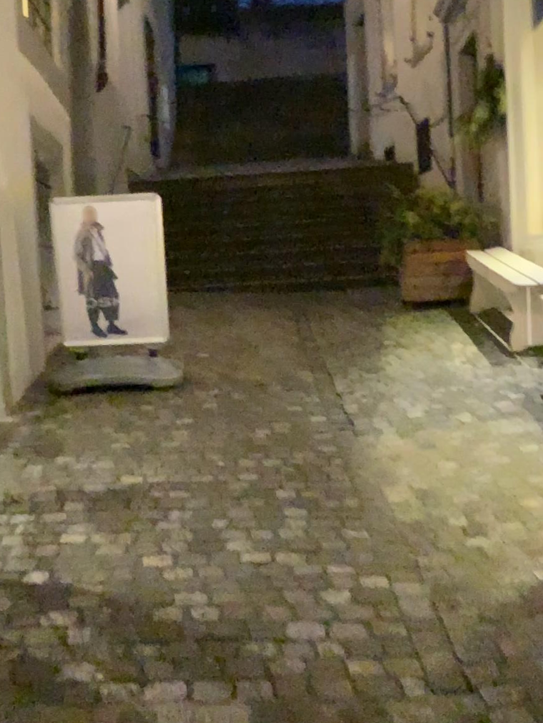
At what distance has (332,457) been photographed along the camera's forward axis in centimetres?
433

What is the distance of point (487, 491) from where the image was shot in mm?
3760

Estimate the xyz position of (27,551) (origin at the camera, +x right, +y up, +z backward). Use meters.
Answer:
(-0.81, -0.63, -3.31)

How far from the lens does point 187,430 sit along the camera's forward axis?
15.8ft

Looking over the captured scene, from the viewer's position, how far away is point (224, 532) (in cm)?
347

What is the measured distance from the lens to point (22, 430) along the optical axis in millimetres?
4834

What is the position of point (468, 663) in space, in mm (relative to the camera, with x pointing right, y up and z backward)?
(490, -755, -2542)

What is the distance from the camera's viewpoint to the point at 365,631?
8.97 ft

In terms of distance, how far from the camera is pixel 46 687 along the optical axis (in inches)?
95.8

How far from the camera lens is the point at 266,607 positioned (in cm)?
288

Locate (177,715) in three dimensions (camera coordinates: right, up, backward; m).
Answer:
(-0.22, -0.81, -2.31)

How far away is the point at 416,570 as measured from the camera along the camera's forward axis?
3129mm
